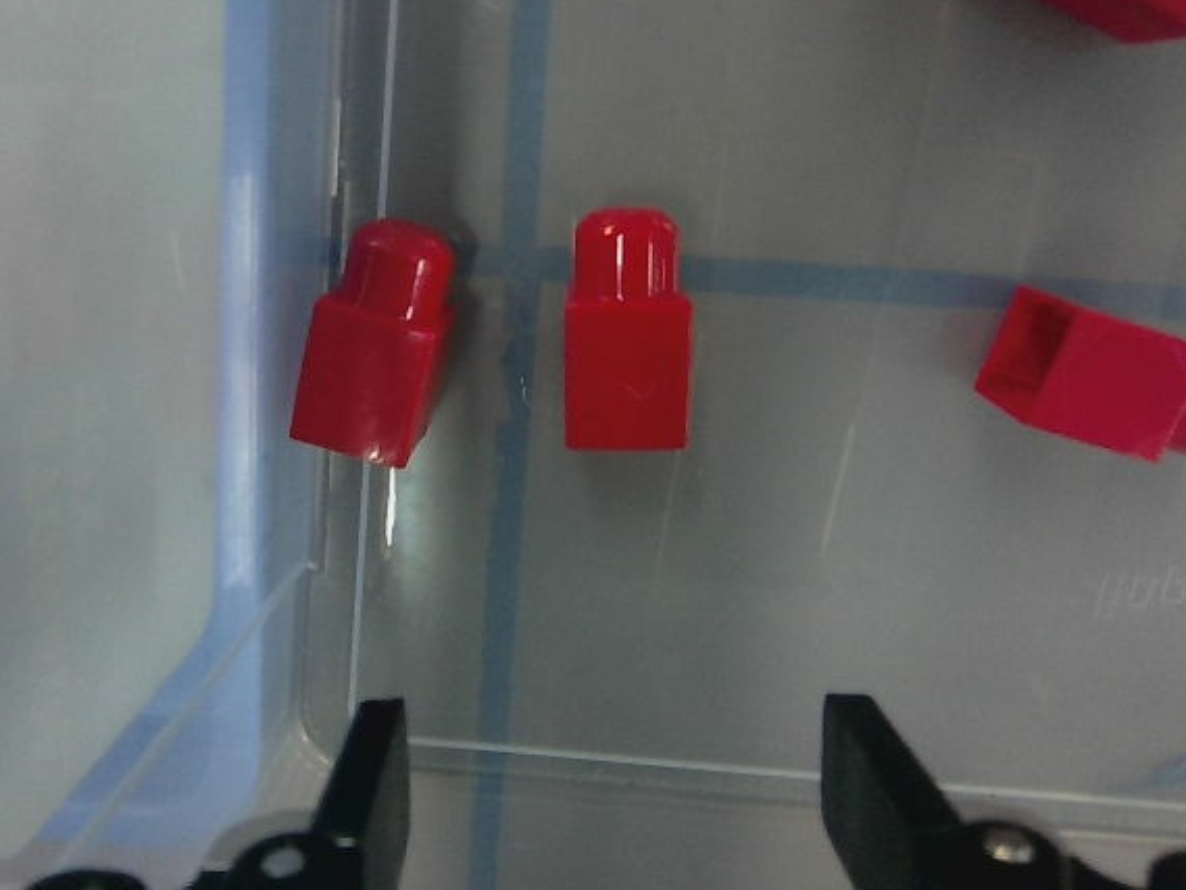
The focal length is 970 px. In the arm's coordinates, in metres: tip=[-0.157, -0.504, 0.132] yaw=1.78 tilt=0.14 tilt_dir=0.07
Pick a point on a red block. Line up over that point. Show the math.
Red block: at (380, 326)
Where the gripper would land: (590, 483)
Offset right in the picture ≈ -0.052 m
Offset up in the picture ≈ 0.055 m
Picture right, in the arm's axes = (cos(yaw), sin(yaw)) = (cos(1.78), sin(1.78)) = (-0.208, 0.978)
Picture up, in the arm's axes = (-sin(yaw), cos(yaw)) = (-0.978, -0.208)
Move = offset right × picture right + offset up × picture up = -0.052 × (-0.208, 0.978) + 0.055 × (-0.978, -0.208) = (-0.043, -0.062) m
Goal = tip + move = (-0.157, -0.504) + (-0.043, -0.062) = (-0.200, -0.566) m
Length of the move = √((-0.043)² + (-0.062)²) = 0.075 m
Lined up to begin with (within 0.02 m)? 0.075 ≥ 0.02, so no
